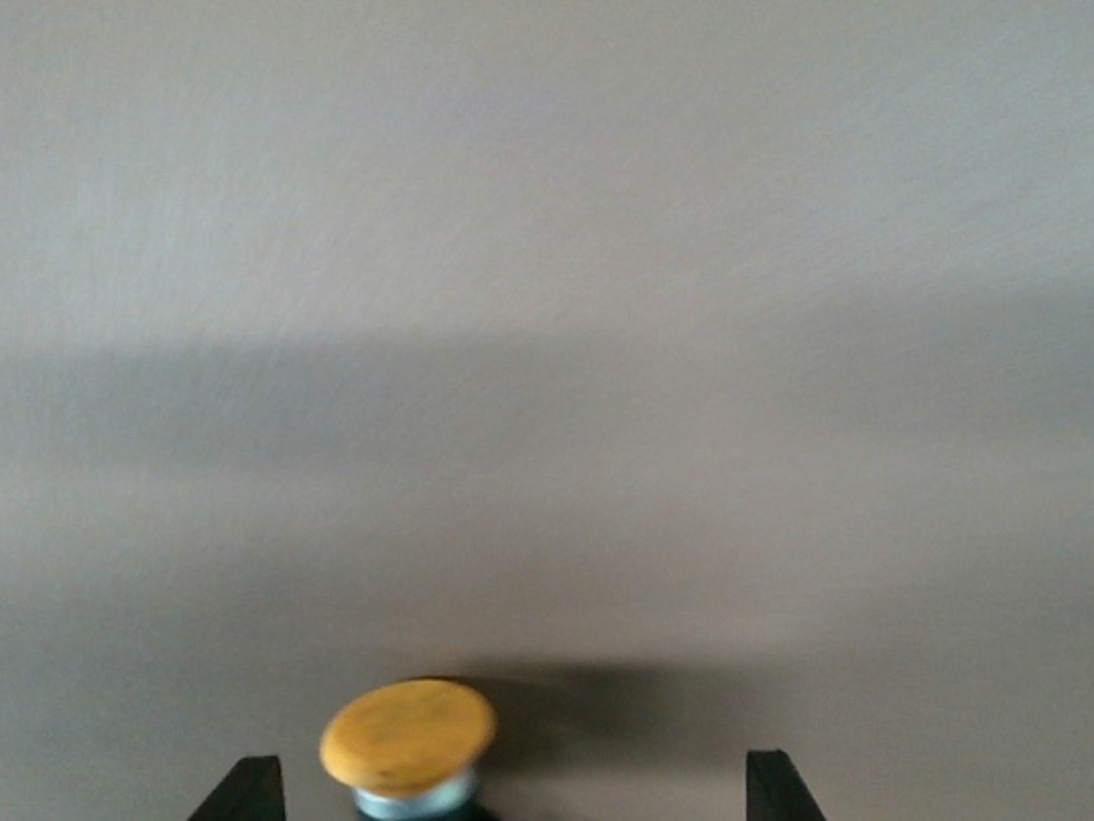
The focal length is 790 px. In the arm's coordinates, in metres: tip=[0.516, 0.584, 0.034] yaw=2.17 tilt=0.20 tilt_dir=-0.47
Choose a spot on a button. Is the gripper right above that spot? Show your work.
Button: pixel (413, 785)
Going straight down, the gripper lands at: (548, 686)
Offset right in the picture ≈ -0.025 m
Offset up in the picture ≈ -0.010 m
Picture right, in the arm's axes = (cos(yaw), sin(yaw)) = (cos(2.17), sin(2.17)) = (-0.564, 0.826)
Picture up, in the arm's axes = (-sin(yaw), cos(yaw)) = (-0.826, -0.564)
Move = offset right × picture right + offset up × picture up = -0.025 × (-0.564, 0.826) + (-0.010) × (-0.826, -0.564) = (0.022, -0.015) m
Target = tip + move = (0.516, 0.584) + (0.022, -0.015) = (0.538, 0.569) m
Length of the move = √(0.022² + (-0.015)²) = 0.027 m
Lined up (within 0.02 m)? 0.027 ≥ 0.02, so no
